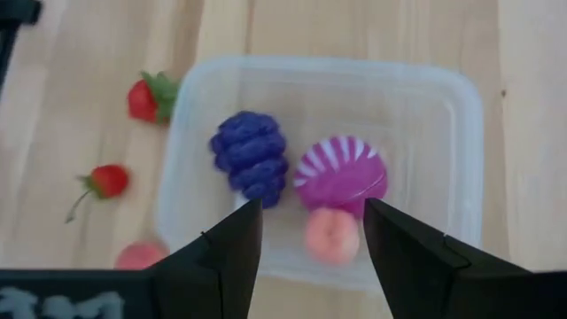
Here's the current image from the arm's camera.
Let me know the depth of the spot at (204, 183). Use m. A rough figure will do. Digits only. 0.22
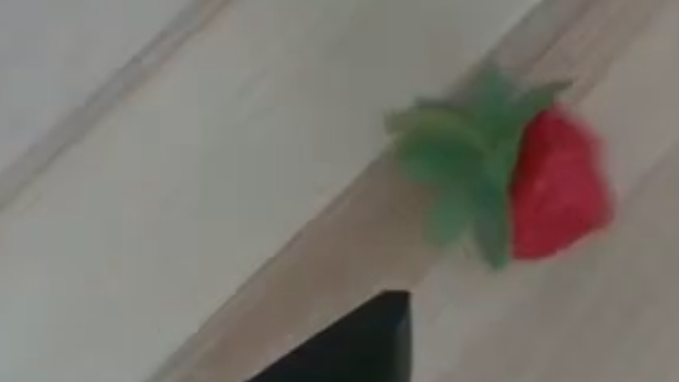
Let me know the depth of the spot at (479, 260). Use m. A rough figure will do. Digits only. 0.17
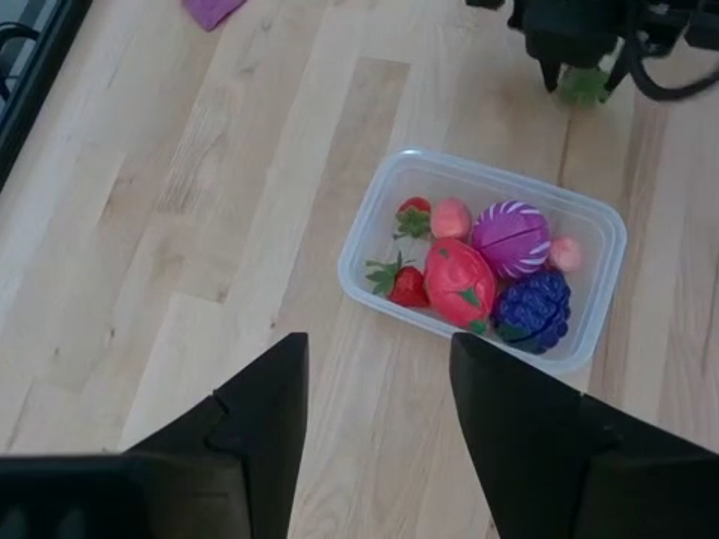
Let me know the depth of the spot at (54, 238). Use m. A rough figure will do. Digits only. 0.42
